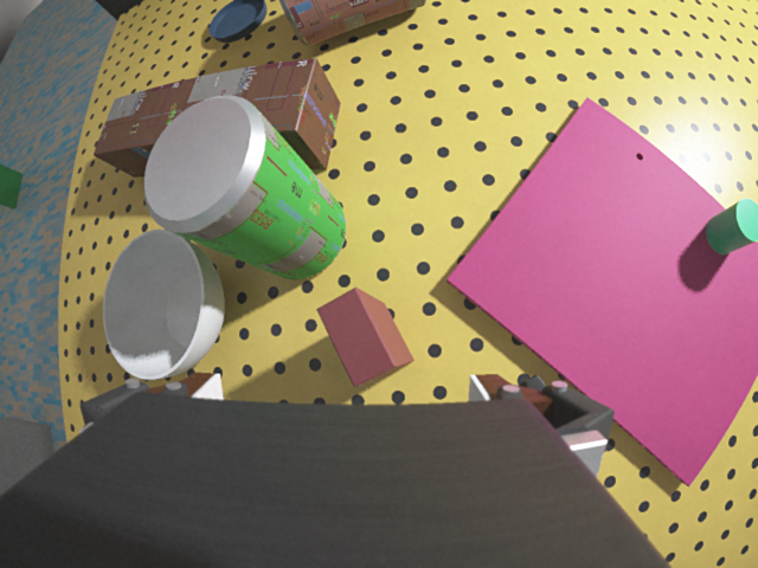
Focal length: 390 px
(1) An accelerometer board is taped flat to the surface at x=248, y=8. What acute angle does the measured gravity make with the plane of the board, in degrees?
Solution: ~89°.
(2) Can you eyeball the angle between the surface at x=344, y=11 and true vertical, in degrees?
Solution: ~6°.
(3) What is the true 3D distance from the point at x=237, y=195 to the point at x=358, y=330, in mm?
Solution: ~78 mm.
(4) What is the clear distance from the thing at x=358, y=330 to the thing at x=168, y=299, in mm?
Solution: ~78 mm.
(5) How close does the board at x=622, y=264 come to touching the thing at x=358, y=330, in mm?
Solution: ~40 mm.
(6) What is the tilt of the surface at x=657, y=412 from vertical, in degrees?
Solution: ~90°.
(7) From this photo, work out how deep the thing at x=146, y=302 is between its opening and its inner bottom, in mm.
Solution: ~48 mm.
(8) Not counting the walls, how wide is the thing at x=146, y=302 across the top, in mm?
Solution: ~95 mm.
